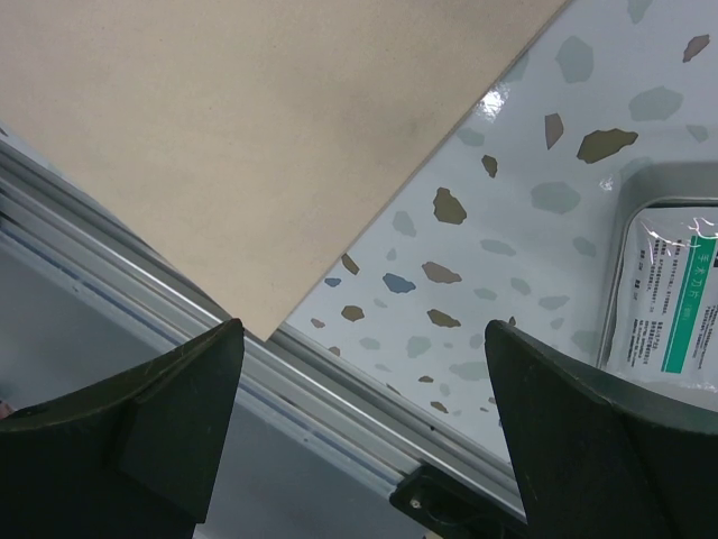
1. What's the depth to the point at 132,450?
7.9 cm
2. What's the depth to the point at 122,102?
24.6 cm
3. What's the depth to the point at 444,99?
17.8 cm
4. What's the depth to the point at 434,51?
17.0 cm
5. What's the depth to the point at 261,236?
26.3 cm
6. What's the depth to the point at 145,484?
8.4 cm
